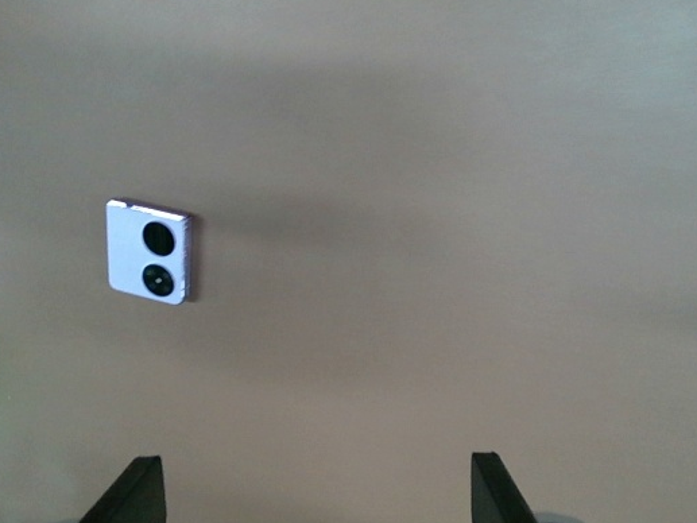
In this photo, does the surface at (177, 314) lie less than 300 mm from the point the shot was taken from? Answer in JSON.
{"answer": false}
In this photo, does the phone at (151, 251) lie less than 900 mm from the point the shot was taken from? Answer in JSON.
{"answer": true}
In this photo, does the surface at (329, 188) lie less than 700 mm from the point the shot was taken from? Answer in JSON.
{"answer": true}
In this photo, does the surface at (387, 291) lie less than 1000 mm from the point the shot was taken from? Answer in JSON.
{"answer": true}
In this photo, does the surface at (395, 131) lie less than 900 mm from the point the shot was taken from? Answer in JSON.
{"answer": true}
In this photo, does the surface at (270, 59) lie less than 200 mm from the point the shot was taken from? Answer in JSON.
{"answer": false}
